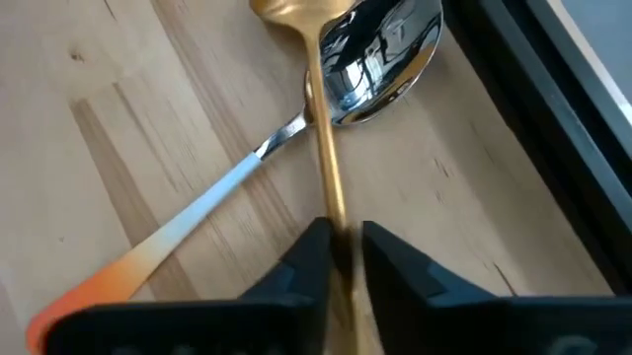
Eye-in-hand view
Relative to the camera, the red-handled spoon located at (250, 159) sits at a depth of 107 millimetres.
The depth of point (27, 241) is 105 millimetres.
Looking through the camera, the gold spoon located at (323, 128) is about 102 millimetres away.
